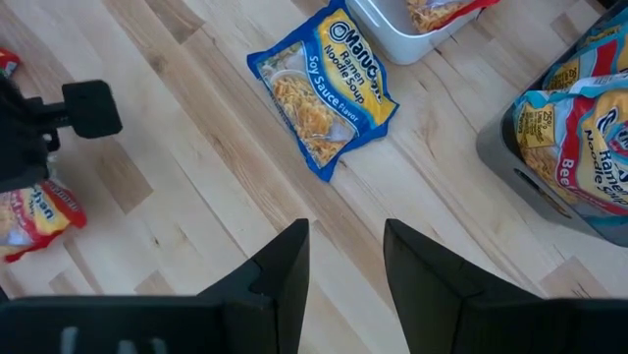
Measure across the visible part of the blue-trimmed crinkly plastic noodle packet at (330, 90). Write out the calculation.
Physical size ≈ 13.9 cm
Endpoints: (294, 30), (362, 144)
Apparent size = √((362 − 294)² + (144 − 30)²) = 133 px
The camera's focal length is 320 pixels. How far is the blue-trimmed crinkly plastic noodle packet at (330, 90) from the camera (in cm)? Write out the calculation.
Distance from the camera = focal length × physical size ÷ apparent size = 320 × 13.9 ÷ 133 = 33.4 cm
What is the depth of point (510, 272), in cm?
31.6
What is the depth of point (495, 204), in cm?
32.1
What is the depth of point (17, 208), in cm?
34.4
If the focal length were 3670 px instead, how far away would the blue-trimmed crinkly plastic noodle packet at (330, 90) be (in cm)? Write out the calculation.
Distance from the camera = focal length × physical size ÷ apparent size = 3670 × 13.9 ÷ 133 = 383.6 cm
